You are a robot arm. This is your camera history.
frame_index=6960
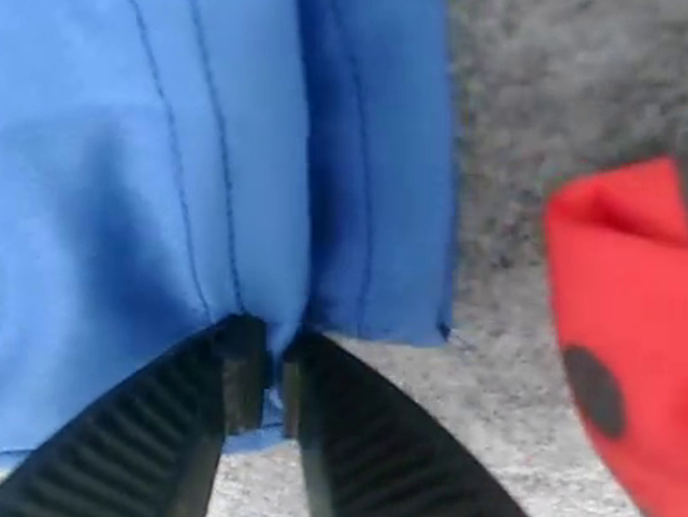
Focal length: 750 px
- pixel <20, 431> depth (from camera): 14 centimeters
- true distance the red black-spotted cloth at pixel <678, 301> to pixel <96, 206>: 7 centimeters
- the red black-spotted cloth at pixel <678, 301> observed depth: 7 centimeters
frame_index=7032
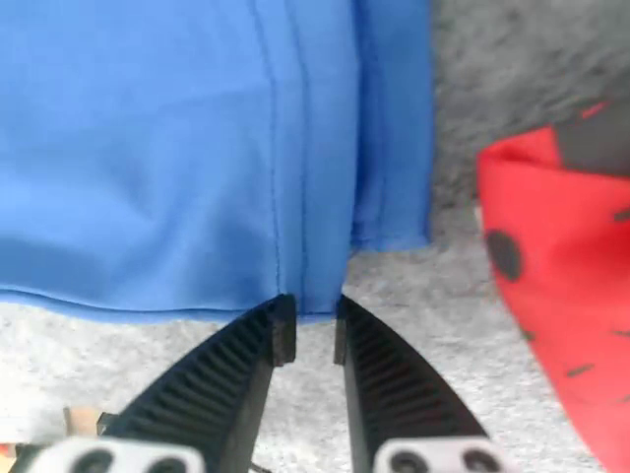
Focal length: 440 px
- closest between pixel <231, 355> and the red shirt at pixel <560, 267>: the red shirt at pixel <560, 267>
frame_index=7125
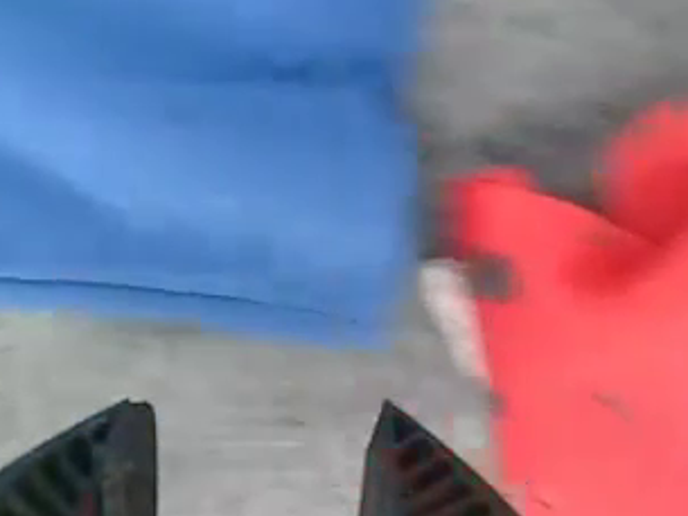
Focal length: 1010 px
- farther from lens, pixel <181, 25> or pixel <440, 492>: pixel <181, 25>
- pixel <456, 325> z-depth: 21 centimeters
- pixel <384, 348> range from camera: 22 centimeters
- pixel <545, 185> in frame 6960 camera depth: 10 centimeters
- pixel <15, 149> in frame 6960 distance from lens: 10 centimeters
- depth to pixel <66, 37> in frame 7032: 10 centimeters
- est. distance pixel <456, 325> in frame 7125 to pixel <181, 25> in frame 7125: 8 centimeters
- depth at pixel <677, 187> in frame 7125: 19 centimeters
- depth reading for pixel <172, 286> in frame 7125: 21 centimeters
